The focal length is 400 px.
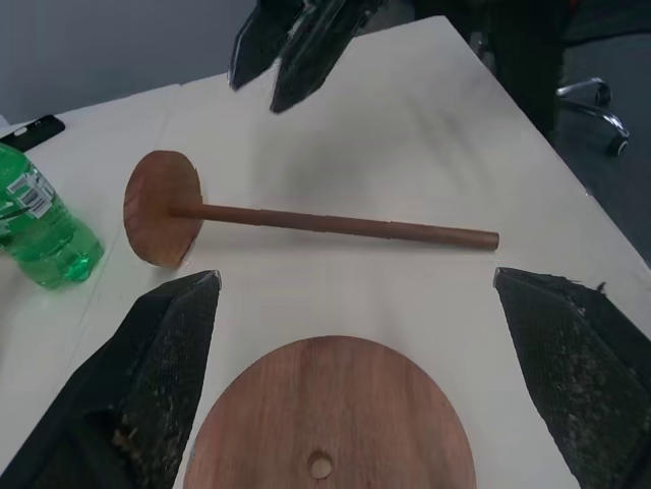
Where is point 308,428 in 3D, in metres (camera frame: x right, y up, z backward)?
(-0.009, -0.091, -0.199)

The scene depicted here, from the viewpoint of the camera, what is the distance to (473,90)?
15.69 inches

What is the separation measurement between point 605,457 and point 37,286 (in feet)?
1.322

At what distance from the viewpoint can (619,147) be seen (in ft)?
3.744

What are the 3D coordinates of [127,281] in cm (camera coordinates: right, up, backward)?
(-16.0, -2.8, -32.1)

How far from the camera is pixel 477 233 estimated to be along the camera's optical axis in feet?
0.864

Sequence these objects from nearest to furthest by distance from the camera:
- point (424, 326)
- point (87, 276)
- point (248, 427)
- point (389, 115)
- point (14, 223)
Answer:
point (248, 427), point (424, 326), point (14, 223), point (87, 276), point (389, 115)

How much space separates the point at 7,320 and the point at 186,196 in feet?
0.580

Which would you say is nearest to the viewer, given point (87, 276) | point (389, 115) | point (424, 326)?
point (424, 326)

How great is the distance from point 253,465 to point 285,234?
167mm

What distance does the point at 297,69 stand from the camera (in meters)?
0.181

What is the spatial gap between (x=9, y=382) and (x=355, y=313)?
0.248 m

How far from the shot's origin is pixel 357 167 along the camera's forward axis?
351 millimetres

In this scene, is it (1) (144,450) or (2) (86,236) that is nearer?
(1) (144,450)

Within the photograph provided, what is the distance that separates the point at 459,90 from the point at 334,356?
0.311 m

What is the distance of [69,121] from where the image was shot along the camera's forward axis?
0.567 m

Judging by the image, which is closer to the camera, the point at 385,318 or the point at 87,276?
the point at 385,318

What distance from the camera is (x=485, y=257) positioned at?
261 millimetres

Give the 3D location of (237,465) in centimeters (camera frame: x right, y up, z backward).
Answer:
(-4.3, -10.7, -19.4)

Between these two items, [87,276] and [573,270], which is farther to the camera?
[87,276]

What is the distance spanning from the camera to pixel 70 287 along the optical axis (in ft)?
1.086

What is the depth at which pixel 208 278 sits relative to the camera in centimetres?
9.3

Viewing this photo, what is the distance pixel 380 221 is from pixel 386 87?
21.9 centimetres
